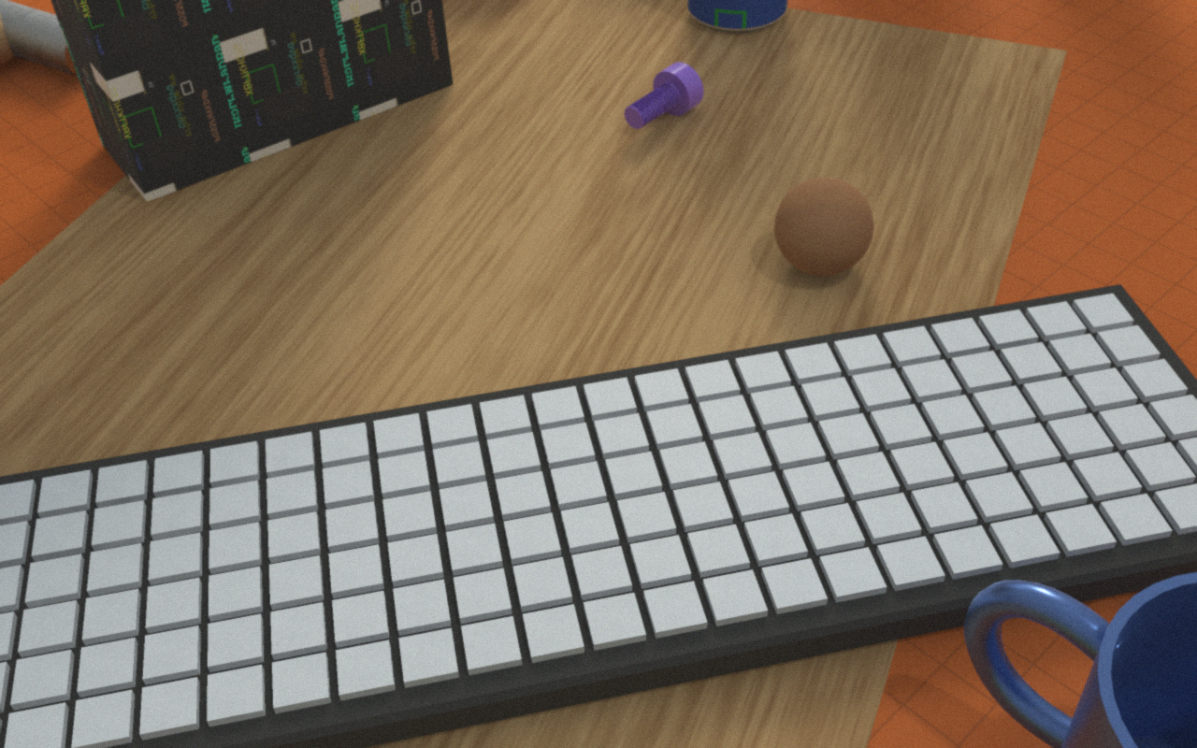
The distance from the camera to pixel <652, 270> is 545 millimetres.
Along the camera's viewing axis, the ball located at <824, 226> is 510 millimetres out.
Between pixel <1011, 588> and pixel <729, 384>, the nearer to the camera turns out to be pixel <1011, 588>.
